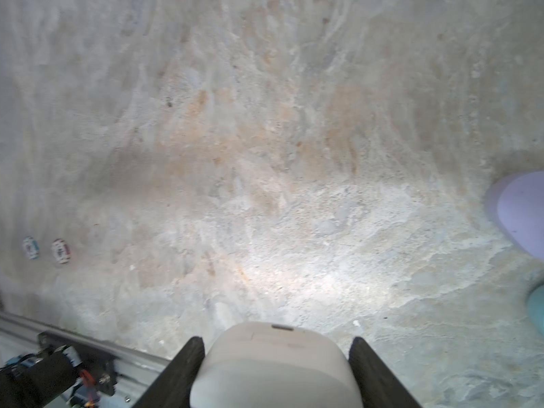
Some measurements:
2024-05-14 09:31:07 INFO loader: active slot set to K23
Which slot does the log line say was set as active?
The active slot was set to K23.
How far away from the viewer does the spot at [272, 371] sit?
7.3 cm or so.
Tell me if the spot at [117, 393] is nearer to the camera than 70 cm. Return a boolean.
true
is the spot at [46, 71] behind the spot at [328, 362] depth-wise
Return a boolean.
true
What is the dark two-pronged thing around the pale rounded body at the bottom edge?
Probably the gripper's fingers
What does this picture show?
A mottled stone-look surface seen from above, with a pale rounded gripper part at the bottom, two tiny round items at the left, pastel objects at the right edge and some metal hardware in the lower left corner.
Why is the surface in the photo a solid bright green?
It isn't; it's mottled grey and tan.
